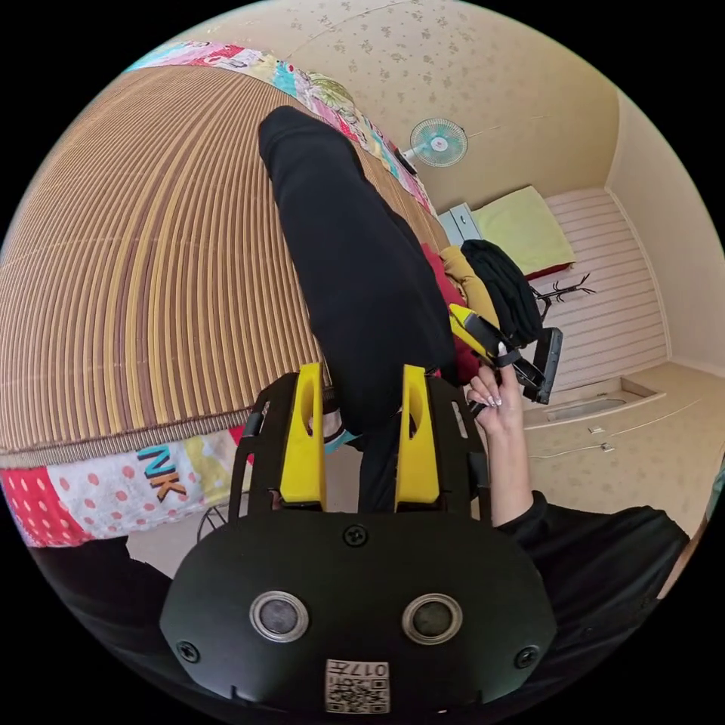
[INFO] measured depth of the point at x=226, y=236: 6 inches.
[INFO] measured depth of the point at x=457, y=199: 66 inches.
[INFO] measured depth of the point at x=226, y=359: 6 inches.
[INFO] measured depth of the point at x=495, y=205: 65 inches.
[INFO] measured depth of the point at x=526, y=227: 60 inches.
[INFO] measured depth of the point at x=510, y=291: 17 inches.
